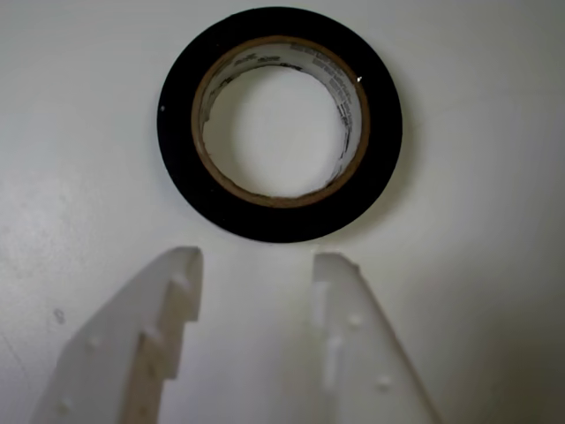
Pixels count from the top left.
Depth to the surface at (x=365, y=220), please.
18.8 centimetres

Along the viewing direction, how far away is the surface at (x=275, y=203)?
17.1 centimetres

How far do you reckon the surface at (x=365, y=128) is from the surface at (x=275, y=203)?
9.5 centimetres

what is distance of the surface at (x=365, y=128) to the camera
17.7 centimetres

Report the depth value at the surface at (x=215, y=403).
17.3 centimetres

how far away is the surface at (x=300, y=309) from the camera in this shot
18.1 centimetres

